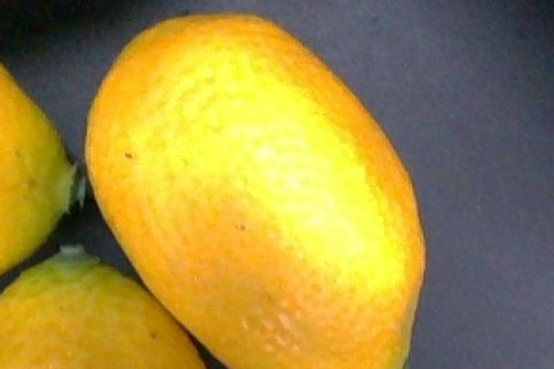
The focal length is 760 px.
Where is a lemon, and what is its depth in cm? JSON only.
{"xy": [258, 199], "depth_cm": 12.3}
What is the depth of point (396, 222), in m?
0.13
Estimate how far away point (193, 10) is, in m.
0.16
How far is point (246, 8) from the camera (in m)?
0.17
